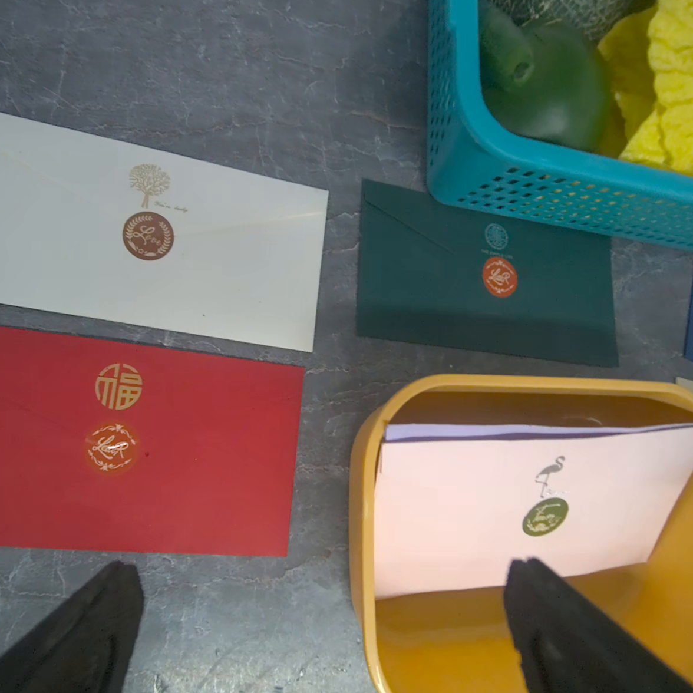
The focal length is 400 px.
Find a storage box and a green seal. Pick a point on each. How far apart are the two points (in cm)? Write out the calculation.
Storage box: pixel (441, 652), depth ≈ 24.5 cm
Green seal: pixel (547, 515), depth ≈ 24.3 cm
Difference in the image plane ≈ 10.3 cm
Depth difference = 24.5 − 24.3 = 0.2 cm
Total distance = √(difference in the image plane² + depth difference²) = √(10.3² + 0.2²) = 10.3 cm
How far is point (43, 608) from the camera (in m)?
0.21
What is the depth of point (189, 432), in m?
0.24
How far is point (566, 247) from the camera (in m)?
0.32
